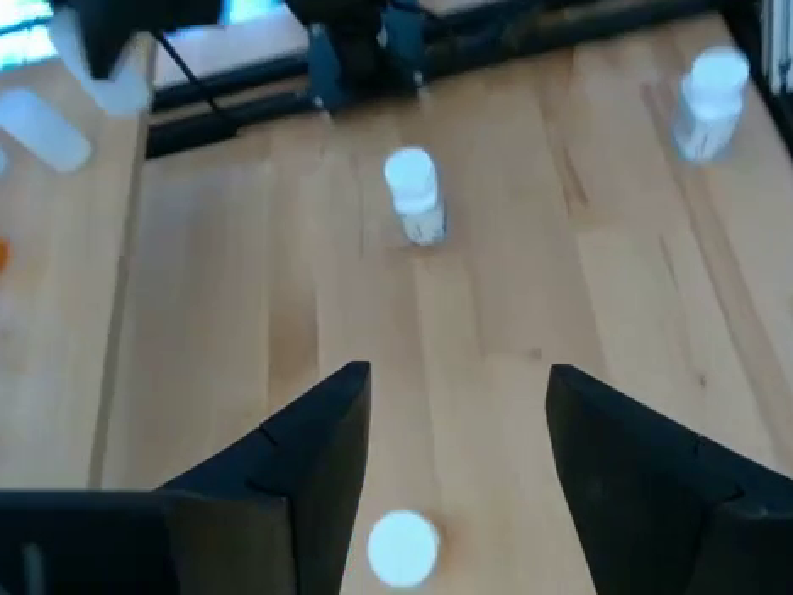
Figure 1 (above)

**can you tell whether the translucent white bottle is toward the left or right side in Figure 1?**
left

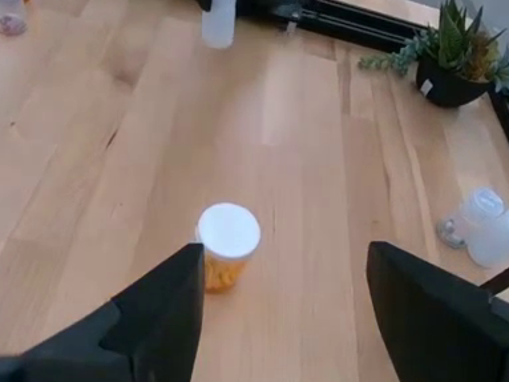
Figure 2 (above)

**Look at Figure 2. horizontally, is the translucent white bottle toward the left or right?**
right

